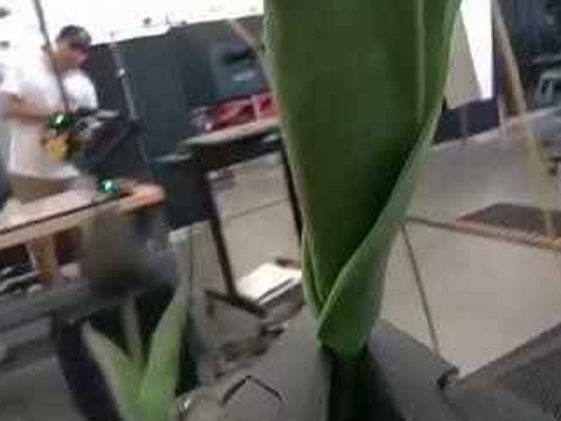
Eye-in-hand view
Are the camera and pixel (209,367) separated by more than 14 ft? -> no
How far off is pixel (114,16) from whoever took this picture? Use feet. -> Around 12.7 ft.
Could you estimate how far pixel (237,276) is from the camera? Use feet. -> Pixel (237,276) sits about 11.0 ft away.
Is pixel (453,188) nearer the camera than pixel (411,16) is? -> no
